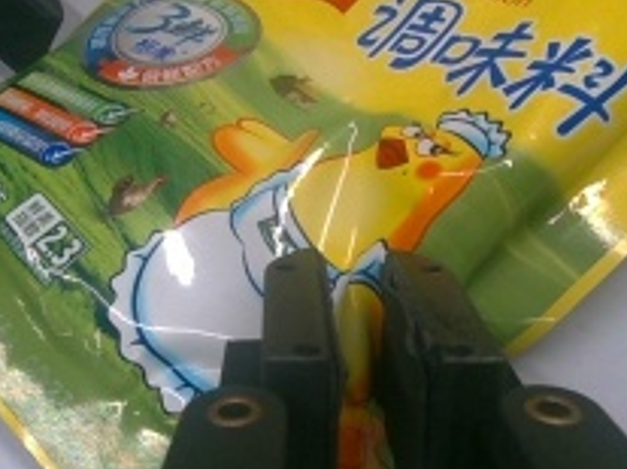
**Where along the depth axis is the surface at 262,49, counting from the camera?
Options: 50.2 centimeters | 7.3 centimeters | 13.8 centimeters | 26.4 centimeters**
13.8 centimeters

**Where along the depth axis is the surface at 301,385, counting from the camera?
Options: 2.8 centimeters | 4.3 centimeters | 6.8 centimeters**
6.8 centimeters

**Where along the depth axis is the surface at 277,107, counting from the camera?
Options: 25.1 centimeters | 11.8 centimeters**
11.8 centimeters

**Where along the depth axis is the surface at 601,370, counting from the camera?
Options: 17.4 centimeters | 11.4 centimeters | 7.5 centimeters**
11.4 centimeters

